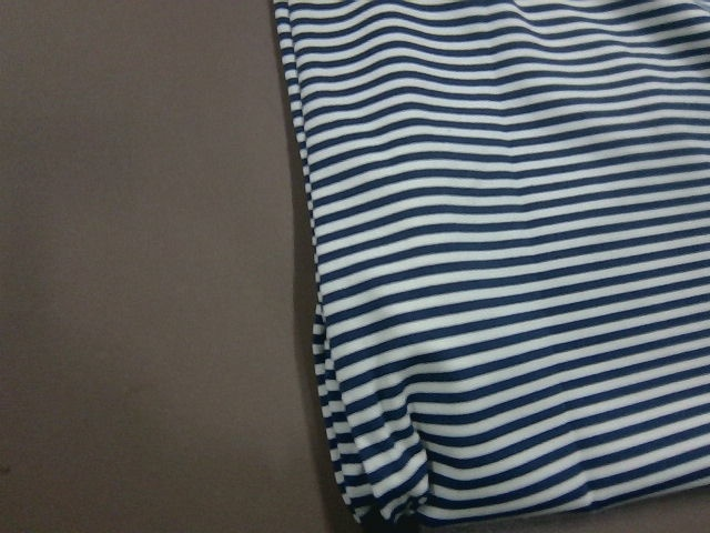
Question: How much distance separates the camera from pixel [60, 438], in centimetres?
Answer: It's 15.3 cm away.

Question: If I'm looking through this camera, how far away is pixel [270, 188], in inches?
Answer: It's roughly 7.2 in from the lens.

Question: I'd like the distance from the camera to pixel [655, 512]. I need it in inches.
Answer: 6.7 in from the camera.

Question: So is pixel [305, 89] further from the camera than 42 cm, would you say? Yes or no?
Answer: No

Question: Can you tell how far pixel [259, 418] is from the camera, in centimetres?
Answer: 16.4 cm.

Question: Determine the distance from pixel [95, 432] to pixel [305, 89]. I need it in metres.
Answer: 0.133 m or so.

